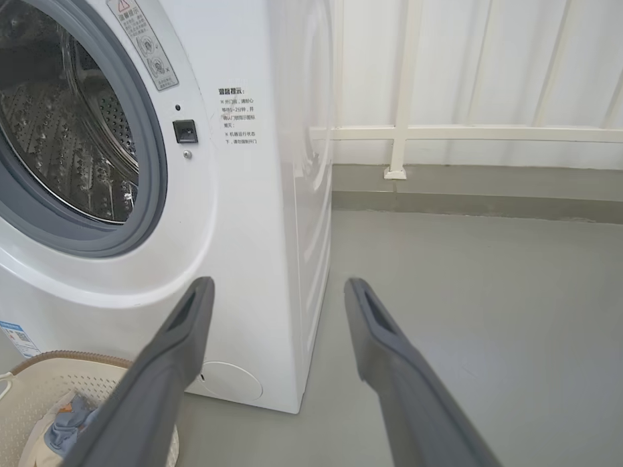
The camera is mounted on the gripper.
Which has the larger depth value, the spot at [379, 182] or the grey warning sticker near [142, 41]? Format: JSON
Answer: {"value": "spot at [379, 182]"}
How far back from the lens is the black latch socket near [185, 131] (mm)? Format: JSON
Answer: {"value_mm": 300}
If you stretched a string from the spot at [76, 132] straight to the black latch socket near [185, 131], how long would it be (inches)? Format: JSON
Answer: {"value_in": 19.1}
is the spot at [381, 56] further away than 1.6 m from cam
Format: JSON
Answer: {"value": false}
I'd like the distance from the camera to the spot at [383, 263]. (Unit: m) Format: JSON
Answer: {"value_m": 0.887}
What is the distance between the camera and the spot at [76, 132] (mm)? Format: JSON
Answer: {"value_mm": 611}
